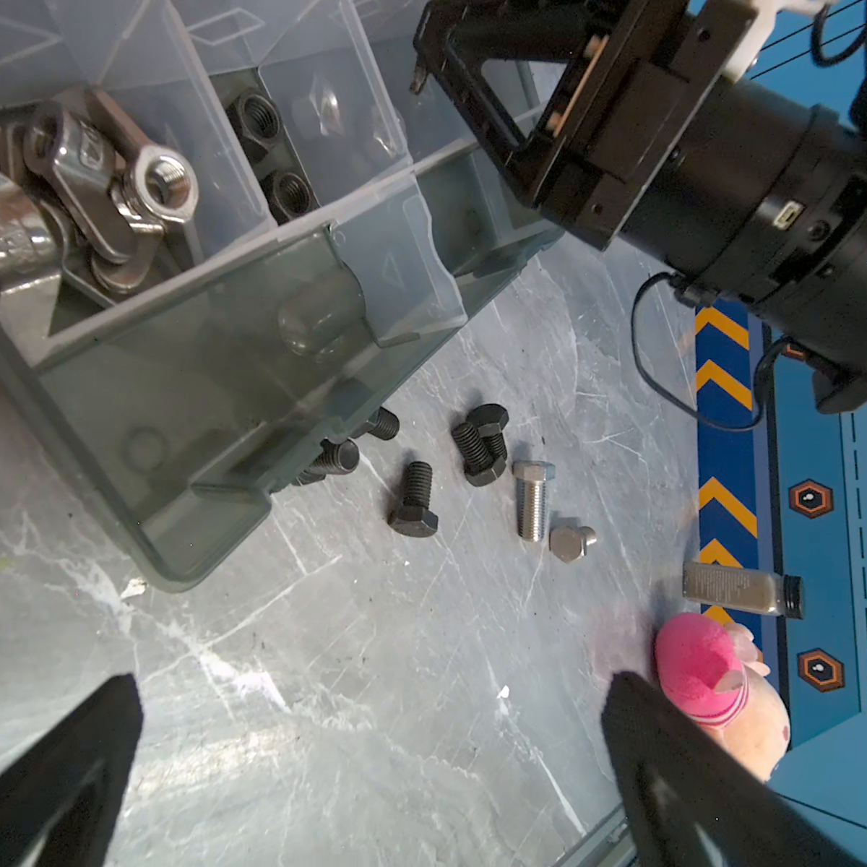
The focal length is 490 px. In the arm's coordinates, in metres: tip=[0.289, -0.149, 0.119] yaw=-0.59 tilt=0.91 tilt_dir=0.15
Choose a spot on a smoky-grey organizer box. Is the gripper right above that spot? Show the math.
Smoky-grey organizer box: at (183, 395)
Spot straight below the gripper: (157, 603)
Offset right in the picture ≈ 0.005 m
Offset up in the picture ≈ 0.070 m
Picture right, in the arm's axes = (cos(yaw), sin(yaw)) = (cos(-0.59), sin(-0.59)) = (0.831, -0.556)
Picture up, in the arm's axes = (-sin(yaw), cos(yaw)) = (0.556, 0.831)
Move = offset right × picture right + offset up × picture up = 0.005 × (0.831, -0.556) + 0.070 × (0.556, 0.831) = (0.043, 0.055) m
New position = tip + move = (0.289, -0.149) + (0.043, 0.055) = (0.332, -0.094) m
Distance to move = √(0.043² + 0.055²) = 0.070 m
Lined up (within 0.02 m)? 0.070 ≥ 0.02, so no
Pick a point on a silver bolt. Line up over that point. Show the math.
Silver bolt: at (534, 474)
Spot straight below the gripper: (157, 603)
Offset right in the picture ≈ 0.231 m
Offset up in the picture ≈ 0.043 m
Picture right, in the arm's axes = (cos(yaw), sin(yaw)) = (cos(-0.59), sin(-0.59)) = (0.831, -0.556)
Picture up, in the arm's axes = (-sin(yaw), cos(yaw)) = (0.556, 0.831)
Move = offset right × picture right + offset up × picture up = 0.231 × (0.831, -0.556) + 0.043 × (0.556, 0.831) = (0.216, -0.093) m
New position = tip + move = (0.289, -0.149) + (0.216, -0.093) = (0.505, -0.242) m
Distance to move = √(0.216² + (-0.093)²) = 0.235 m
Lined up already (within 0.02 m)? 0.235 ≥ 0.02, so no
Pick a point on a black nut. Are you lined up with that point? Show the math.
Black nut: at (255, 118)
Spot straight below the gripper: (157, 603)
Offset right in the picture ≈ 0.026 m
Offset up in the picture ≈ 0.176 m
Picture right, in the arm's axes = (cos(yaw), sin(yaw)) = (cos(-0.59), sin(-0.59)) = (0.831, -0.556)
Picture up, in the arm's axes = (-sin(yaw), cos(yaw)) = (0.556, 0.831)
Move = offset right × picture right + offset up × picture up = 0.026 × (0.831, -0.556) + 0.176 × (0.556, 0.831) = (0.119, 0.132) m
New position = tip + move = (0.289, -0.149) + (0.119, 0.132) = (0.408, -0.017) m
Distance to move = √(0.119² + 0.132²) = 0.178 m
Lined up (within 0.02 m)? 0.178 ≥ 0.02, so no
